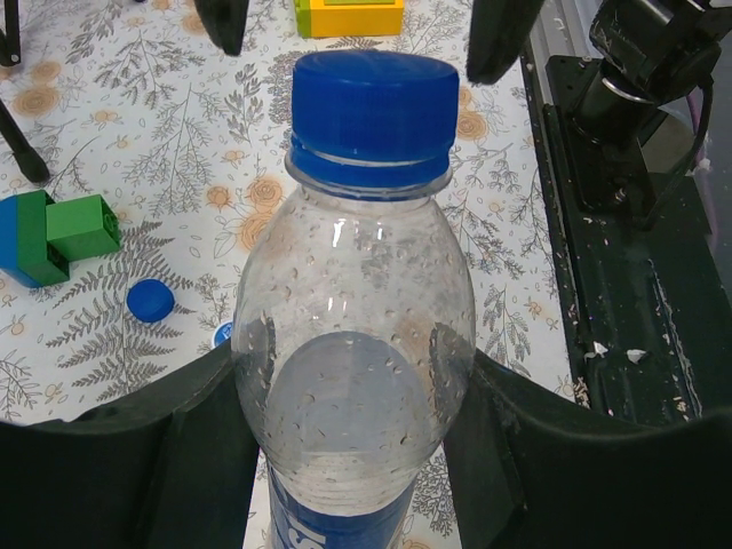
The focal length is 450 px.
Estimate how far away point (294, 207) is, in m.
0.089
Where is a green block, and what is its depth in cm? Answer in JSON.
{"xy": [82, 229], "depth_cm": 31.8}
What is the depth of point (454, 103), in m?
0.076
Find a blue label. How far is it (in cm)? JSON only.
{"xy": [299, 526], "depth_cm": 12.0}
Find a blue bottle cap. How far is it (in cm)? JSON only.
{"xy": [151, 300], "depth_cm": 31.8}
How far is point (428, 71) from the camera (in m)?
0.072
